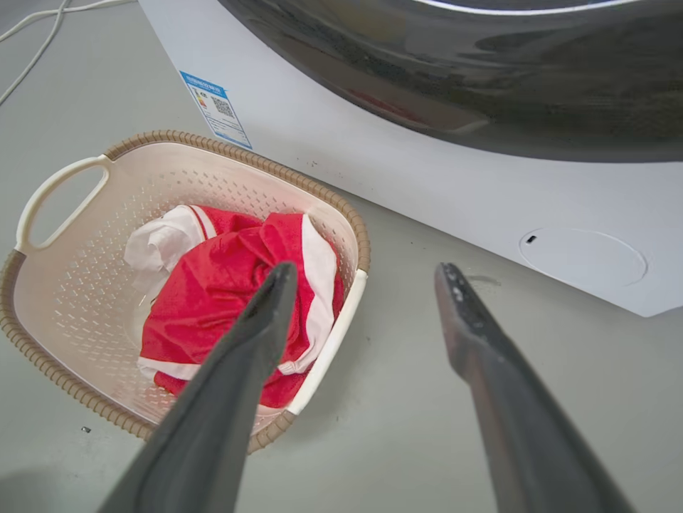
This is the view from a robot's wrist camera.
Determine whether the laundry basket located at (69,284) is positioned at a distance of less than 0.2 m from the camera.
no
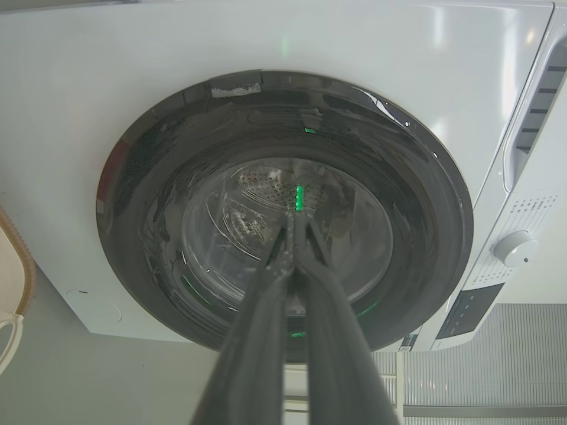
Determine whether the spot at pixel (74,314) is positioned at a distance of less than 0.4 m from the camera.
no
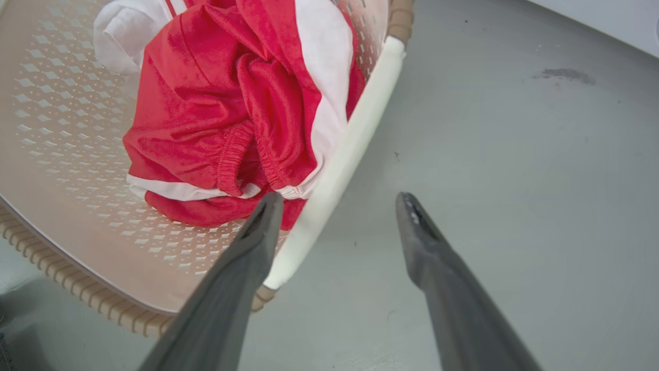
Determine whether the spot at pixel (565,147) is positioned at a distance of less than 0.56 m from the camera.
yes
